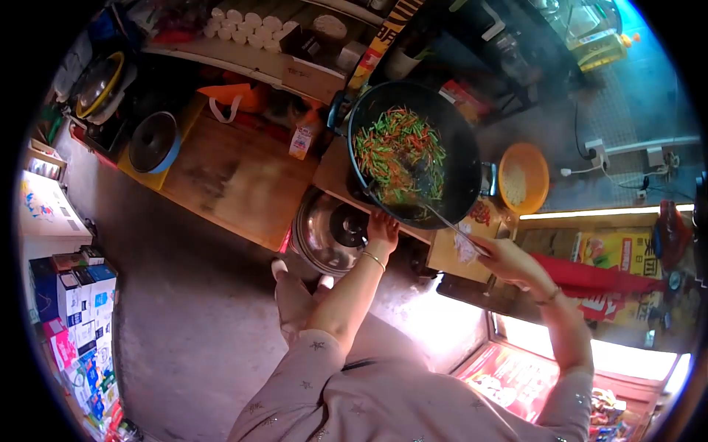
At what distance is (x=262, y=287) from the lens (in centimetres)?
119.8

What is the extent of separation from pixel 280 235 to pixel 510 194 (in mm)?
926

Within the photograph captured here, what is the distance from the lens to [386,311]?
4.863 ft

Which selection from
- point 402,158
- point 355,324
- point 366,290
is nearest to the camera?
point 355,324

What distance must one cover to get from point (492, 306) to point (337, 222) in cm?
89.6

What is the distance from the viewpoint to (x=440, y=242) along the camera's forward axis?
2.606 ft

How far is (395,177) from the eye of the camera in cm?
58.0

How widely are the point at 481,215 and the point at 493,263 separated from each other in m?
0.50

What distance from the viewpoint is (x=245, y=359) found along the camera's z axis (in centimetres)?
115.6

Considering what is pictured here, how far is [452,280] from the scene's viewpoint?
144.5 cm

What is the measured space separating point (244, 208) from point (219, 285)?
0.73 m

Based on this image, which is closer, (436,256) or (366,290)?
(366,290)

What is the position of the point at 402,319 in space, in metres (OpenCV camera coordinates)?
(0.254, 0.637, 1.525)

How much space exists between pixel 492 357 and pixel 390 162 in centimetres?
198.3

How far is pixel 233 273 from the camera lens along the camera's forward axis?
3.752ft

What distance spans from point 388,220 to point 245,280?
100.6 cm

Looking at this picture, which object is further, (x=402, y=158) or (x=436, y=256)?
(x=436, y=256)

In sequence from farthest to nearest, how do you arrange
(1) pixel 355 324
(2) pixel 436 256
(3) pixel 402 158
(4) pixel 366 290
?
(2) pixel 436 256 → (3) pixel 402 158 → (4) pixel 366 290 → (1) pixel 355 324

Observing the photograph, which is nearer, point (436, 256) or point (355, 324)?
point (355, 324)

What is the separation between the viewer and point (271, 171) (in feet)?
2.42

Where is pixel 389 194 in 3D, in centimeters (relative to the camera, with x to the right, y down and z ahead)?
(5.6, -9.0, 55.9)

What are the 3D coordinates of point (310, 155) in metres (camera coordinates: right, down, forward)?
(-0.207, -0.275, 0.786)

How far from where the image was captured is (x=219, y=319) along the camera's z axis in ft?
3.66
